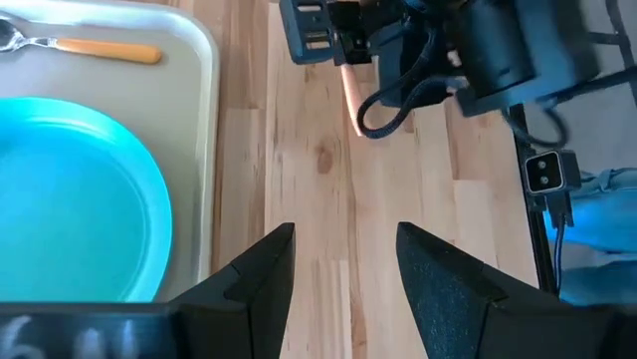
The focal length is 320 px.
The distance separating the orange handle at (144, 54) from the fingertips is 347 mm.
The forward offset of the teal plate at (87, 215) from the gripper's fingertips along the gripper's axis is 174 mm.
The side-to-side move that centers the gripper on the teal plate at (87, 215) is 230 mm to the left.
